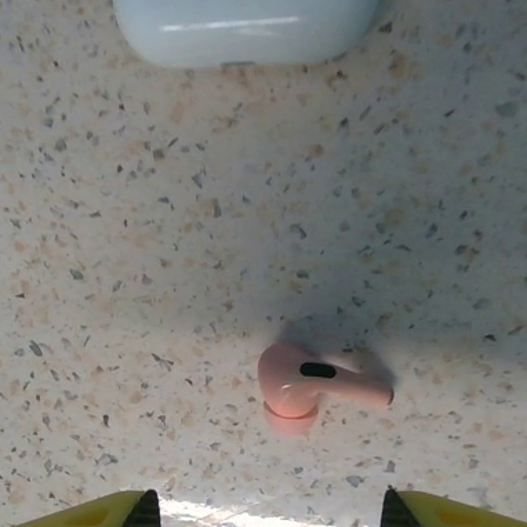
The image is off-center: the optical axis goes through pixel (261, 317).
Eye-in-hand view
What translation, in cm, carries the fingertip point onto the pink earbud? Express it along the camera axes: x right, y down, z forward.

(1.1, -1.9, 3.6)

